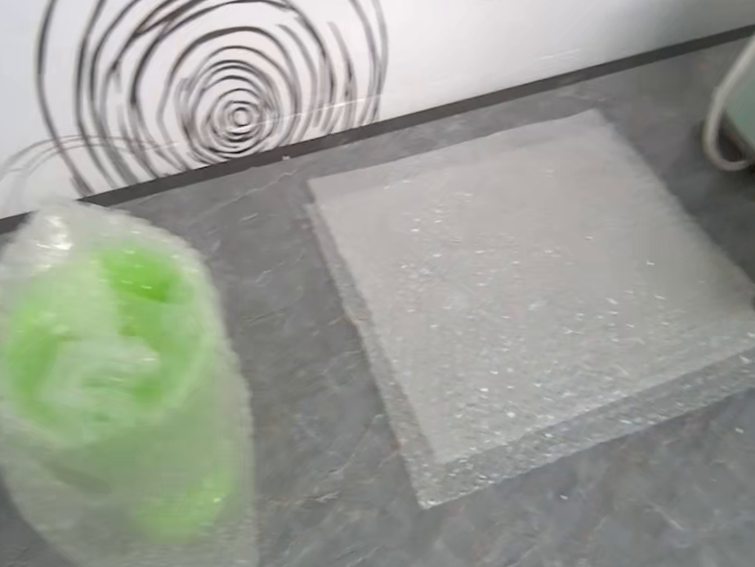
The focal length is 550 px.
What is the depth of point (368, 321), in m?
0.413
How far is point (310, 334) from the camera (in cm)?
41.2
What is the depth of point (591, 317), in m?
0.412
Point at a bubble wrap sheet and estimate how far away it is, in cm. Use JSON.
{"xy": [555, 315], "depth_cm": 41.3}
